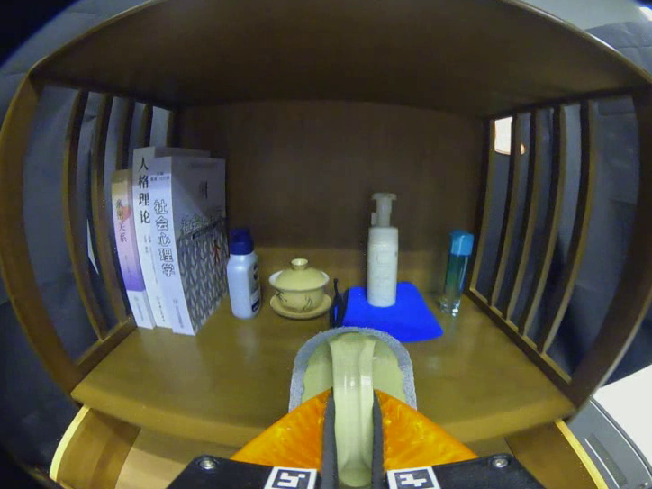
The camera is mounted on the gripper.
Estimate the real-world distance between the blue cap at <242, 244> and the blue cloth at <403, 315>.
23.7 centimetres
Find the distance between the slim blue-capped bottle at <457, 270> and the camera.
39.9 centimetres
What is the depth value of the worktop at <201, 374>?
26.5 centimetres
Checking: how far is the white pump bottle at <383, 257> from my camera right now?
40.3 centimetres
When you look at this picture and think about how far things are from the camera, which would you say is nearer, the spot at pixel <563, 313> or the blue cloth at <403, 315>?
The spot at pixel <563, 313>
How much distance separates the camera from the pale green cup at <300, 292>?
37.3 centimetres
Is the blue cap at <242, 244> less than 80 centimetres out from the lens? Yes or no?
Yes
